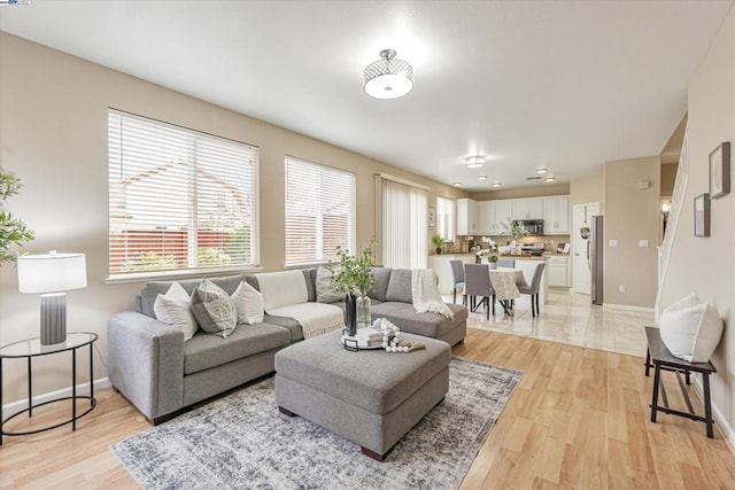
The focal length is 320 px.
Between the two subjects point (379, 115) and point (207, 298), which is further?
point (379, 115)

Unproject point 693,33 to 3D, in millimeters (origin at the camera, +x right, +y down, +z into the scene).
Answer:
(2326, -1510, 2322)

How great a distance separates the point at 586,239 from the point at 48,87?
8.87 metres

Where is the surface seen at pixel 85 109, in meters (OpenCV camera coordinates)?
(-2.33, -1.12, 2.69)

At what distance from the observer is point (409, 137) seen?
4.67 meters

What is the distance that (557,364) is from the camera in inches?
131

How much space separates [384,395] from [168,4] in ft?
8.92

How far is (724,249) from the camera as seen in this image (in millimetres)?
2172

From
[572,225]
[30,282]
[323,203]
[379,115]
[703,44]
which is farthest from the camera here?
[572,225]

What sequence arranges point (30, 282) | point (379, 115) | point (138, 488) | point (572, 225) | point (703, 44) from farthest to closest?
point (572, 225) → point (379, 115) → point (703, 44) → point (30, 282) → point (138, 488)

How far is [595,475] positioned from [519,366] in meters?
1.54

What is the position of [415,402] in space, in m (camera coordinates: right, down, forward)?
(0.31, 1.01, 2.09)

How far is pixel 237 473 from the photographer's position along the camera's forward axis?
5.81 feet

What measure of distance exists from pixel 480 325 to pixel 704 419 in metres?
2.70

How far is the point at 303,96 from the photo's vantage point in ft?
11.0

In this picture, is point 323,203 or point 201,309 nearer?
point 201,309

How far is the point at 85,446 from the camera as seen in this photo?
6.61 ft

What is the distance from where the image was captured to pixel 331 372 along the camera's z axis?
6.63 ft

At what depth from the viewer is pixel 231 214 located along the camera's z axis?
3773 mm

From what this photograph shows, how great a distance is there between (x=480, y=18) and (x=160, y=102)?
9.60 feet

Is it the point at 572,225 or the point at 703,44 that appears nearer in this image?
the point at 703,44

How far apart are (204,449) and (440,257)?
6.39 meters

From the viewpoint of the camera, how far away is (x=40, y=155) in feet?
8.14
